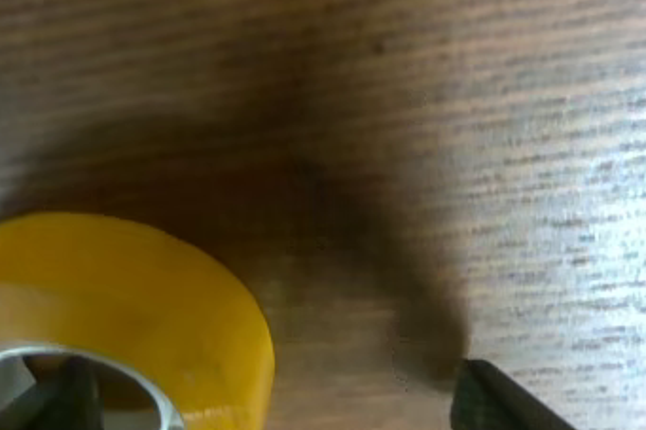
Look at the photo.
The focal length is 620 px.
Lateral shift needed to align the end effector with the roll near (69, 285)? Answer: About 27 millimetres to the left.
